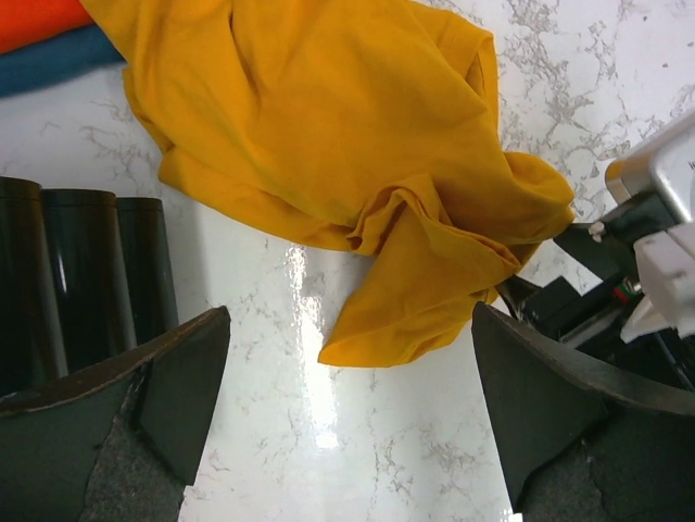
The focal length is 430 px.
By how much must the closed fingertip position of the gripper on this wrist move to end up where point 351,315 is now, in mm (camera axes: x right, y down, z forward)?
(0, 19, 150)

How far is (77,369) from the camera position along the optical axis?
21.1 centimetres

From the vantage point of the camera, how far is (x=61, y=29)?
10.48 inches

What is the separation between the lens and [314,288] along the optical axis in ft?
1.061

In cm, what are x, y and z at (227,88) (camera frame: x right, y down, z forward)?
(-7.6, -10.4, 25.3)

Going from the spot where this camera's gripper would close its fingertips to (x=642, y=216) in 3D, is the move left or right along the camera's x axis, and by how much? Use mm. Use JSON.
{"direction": "right", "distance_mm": 80}

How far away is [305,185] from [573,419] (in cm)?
21.7

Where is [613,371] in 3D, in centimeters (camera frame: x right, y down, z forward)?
(5.5, 2.3, 8.9)

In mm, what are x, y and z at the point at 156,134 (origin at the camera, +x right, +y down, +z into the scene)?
(-138, -90, 296)

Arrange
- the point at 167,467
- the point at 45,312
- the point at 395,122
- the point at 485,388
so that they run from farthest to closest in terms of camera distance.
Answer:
1. the point at 395,122
2. the point at 45,312
3. the point at 485,388
4. the point at 167,467

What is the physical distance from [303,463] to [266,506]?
4.7 cm

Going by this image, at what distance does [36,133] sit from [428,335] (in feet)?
1.063

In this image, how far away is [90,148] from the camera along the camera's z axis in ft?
1.033

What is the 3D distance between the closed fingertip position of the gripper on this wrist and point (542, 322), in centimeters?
7.5

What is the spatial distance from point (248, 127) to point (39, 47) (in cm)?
15.2

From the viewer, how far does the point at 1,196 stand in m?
0.161

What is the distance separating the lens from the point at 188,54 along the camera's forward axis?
25.4 centimetres

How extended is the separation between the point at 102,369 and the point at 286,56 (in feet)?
0.751

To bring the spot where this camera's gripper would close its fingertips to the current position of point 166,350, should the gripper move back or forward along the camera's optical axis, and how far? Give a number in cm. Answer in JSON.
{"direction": "back", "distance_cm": 4.8}

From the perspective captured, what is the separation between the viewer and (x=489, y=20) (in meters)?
0.308

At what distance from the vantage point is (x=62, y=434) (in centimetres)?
6.4

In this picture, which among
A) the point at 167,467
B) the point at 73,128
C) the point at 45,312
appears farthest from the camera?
the point at 73,128

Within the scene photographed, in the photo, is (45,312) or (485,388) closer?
(485,388)

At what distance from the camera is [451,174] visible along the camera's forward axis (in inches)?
9.59

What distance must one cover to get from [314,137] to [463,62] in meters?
0.117

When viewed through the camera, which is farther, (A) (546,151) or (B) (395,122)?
(A) (546,151)

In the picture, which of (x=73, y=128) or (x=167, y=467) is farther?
(x=73, y=128)
